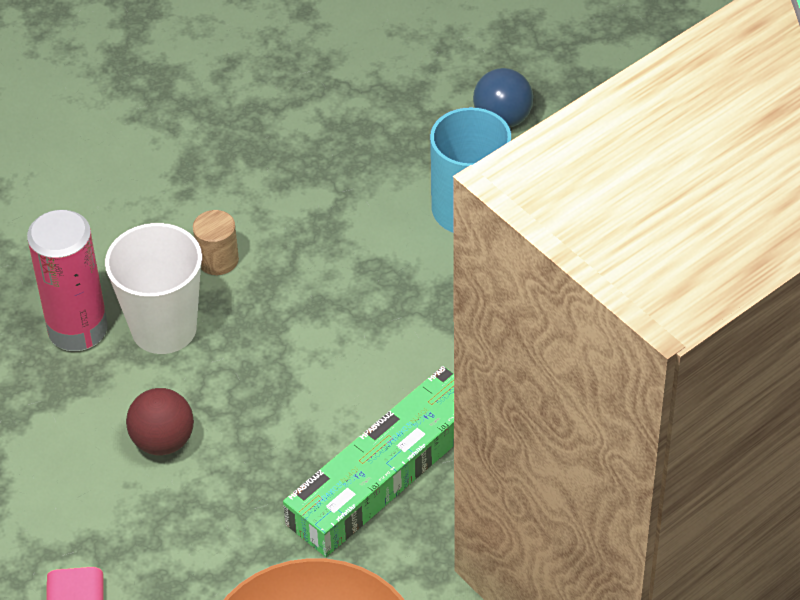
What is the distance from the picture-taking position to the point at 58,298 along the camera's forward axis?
198.7 centimetres

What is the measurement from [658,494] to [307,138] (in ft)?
2.503

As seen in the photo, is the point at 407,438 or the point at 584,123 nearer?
the point at 584,123

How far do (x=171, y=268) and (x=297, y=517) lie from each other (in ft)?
0.915

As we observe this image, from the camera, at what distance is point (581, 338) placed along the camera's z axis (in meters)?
1.507

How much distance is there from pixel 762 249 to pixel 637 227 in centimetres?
8.1

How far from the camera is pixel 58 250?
194.5 centimetres

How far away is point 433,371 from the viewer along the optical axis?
202.5cm

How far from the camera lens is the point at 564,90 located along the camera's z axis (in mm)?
2242

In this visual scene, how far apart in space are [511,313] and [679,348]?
16.6 centimetres

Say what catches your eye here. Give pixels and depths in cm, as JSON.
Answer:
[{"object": "box", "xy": [375, 466], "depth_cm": 191.7}, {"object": "can", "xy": [68, 279], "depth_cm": 196.9}]

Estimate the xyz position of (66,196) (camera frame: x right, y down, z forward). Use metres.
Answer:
(-0.310, -0.096, 2.166)

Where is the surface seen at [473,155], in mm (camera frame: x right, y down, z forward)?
(68, -133, 2142)

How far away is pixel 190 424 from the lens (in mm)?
1951

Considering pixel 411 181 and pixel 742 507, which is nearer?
pixel 742 507

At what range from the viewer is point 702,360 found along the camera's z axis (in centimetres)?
145.7

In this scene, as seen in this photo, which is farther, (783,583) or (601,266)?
(783,583)

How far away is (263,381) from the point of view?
6.632 ft
